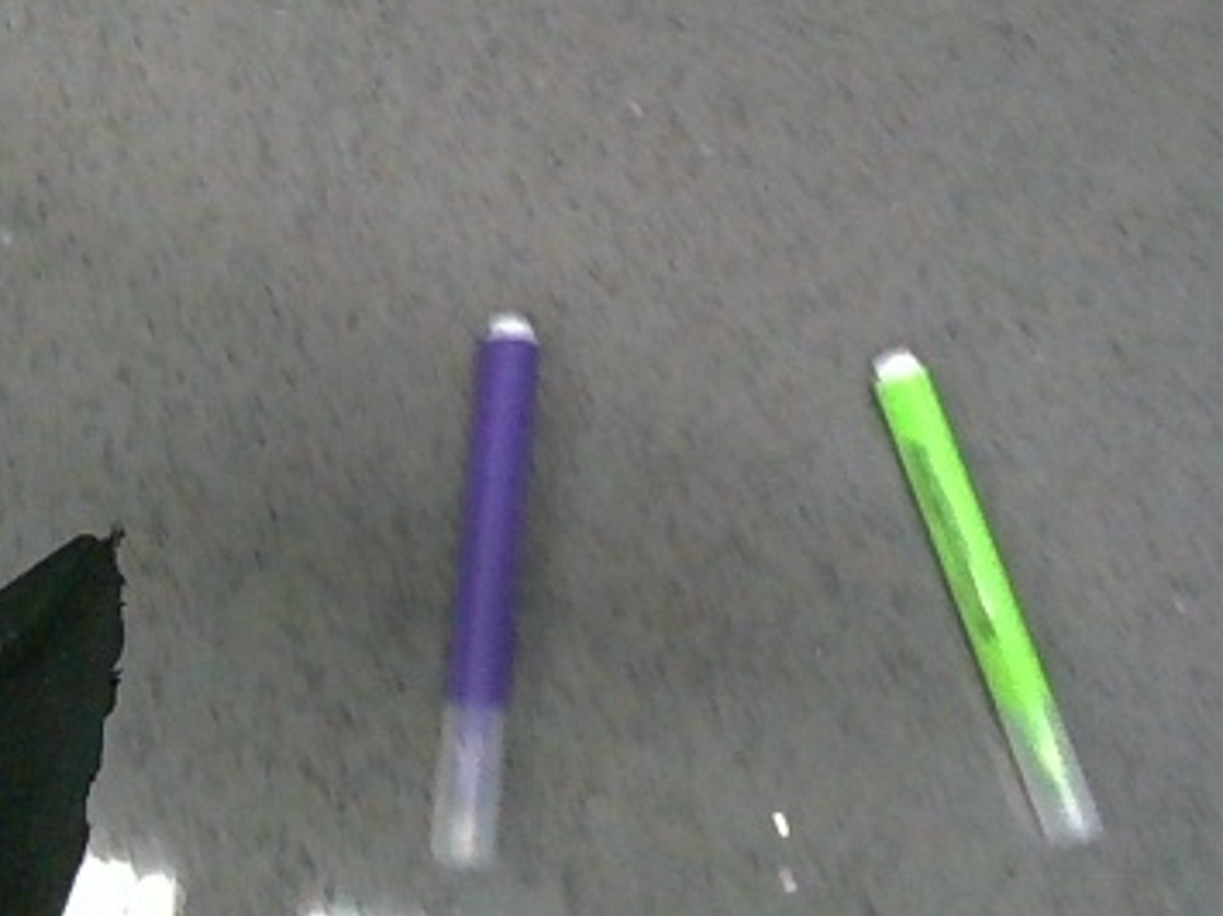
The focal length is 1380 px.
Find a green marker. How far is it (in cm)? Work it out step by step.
Position in the image: (921, 432)
Edge pixels: (891, 351), (1077, 841)
Apparent size = √((1077 − 891)² + (841 − 351)²) = 524 px
True size ≈ 13.5 cm
Distance from the camera = focal length × true size / apparent size = 1380 × 13.5 / 524 = 35.6 cm
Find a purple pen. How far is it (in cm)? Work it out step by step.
Position in the image: (470, 769)
Edge pixels: (460, 866), (513, 318)
Apparent size = √((513 − 460)² + (866 − 318)²) = 551 px
True size ≈ 13.3 cm
Distance from the camera = focal length × true size / apparent size = 1380 × 13.3 / 551 = 33.3 cm
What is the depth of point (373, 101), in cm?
37.8
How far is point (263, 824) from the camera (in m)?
0.31
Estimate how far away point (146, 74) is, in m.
0.37
